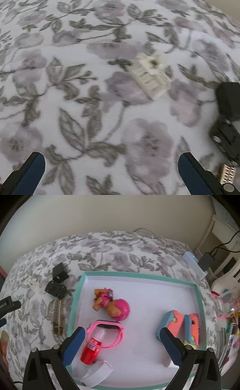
> In three-dimensional space, how far apart are the floral bedspread at (59, 85) and the black toy car at (229, 140)?
23.6 cm
> Is the point at (14, 52) or the black cube at (232, 98) the nearer one?
The black cube at (232, 98)
> So how far is the point at (151, 133) from the black cube at (232, 98)?
12.2 cm
> Camera-to-point at (152, 34) range?
25.4 cm
> Could you tell me how far apart the point at (187, 25) and the point at (181, 194) really are?
28.5 cm
> Is it the floral bedspread at (59, 85) or the black toy car at (229, 140) that's farther from the camera?
The floral bedspread
> Need depth of the point at (151, 133) from the camera.
18.9 cm
